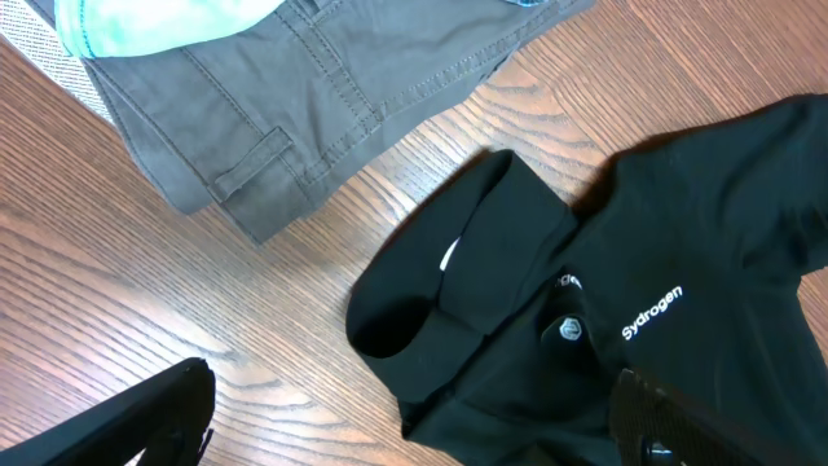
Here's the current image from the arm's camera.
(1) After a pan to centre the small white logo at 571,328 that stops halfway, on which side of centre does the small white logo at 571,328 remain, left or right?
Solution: right
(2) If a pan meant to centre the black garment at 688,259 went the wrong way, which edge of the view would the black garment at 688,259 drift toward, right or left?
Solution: right
